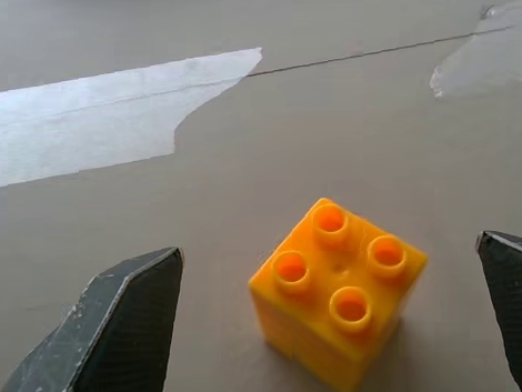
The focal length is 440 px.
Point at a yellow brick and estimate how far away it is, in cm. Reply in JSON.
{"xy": [338, 292], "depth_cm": 9.8}
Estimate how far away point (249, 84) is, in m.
0.196
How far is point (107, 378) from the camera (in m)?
0.063
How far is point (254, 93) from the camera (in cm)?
19.2
